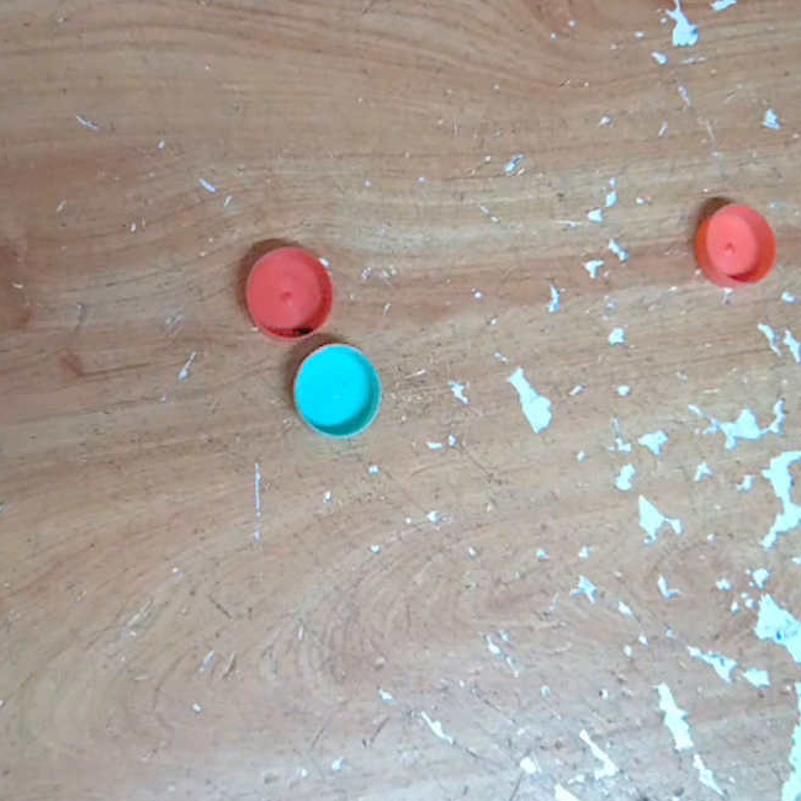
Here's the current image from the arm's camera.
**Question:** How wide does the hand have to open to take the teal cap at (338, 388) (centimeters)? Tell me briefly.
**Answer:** 2.8cm

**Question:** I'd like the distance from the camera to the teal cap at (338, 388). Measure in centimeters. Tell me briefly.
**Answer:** About 25.2cm from the camera.

